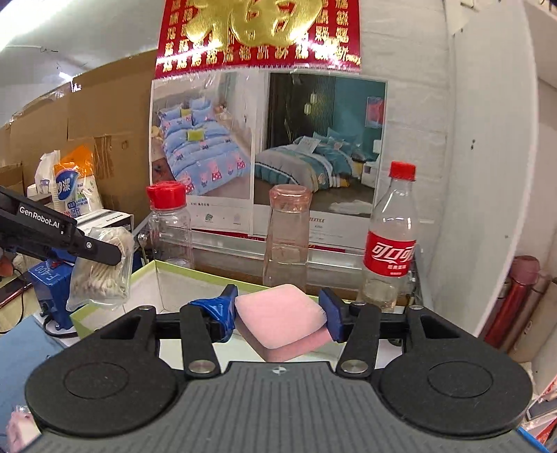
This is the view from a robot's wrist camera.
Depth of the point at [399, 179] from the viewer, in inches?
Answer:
10.2 inches.
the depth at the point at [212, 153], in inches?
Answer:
16.2 inches.
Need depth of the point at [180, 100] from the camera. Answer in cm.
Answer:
38.9 centimeters.
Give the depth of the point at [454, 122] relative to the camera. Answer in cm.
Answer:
31.6 centimeters.
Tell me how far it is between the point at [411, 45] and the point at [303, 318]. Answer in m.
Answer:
0.425 meters.
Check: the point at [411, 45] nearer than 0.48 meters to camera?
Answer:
Yes.
